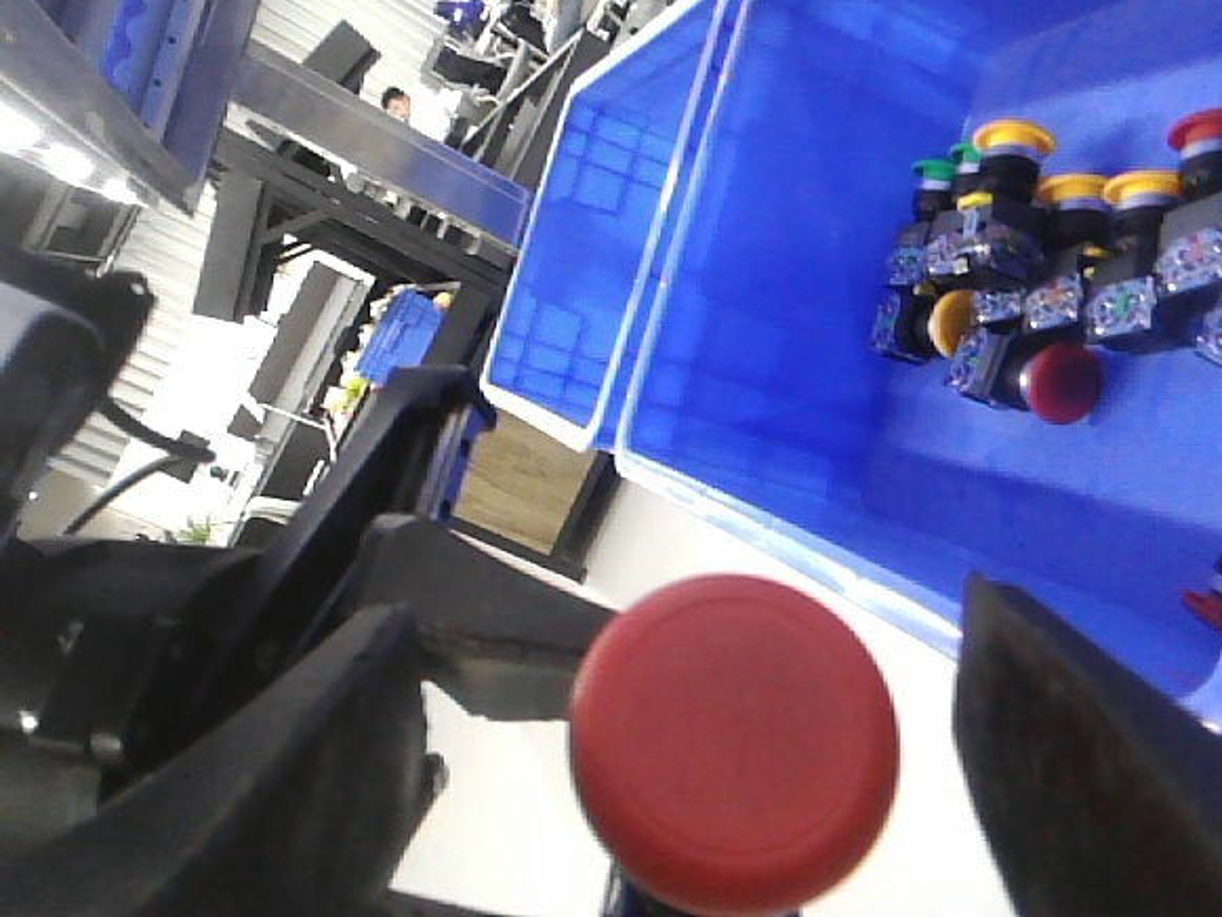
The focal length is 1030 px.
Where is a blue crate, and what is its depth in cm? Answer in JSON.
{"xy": [611, 200], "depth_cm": 103.7}
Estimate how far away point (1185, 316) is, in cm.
44.3
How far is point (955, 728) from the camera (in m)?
0.12
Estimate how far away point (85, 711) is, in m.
0.15
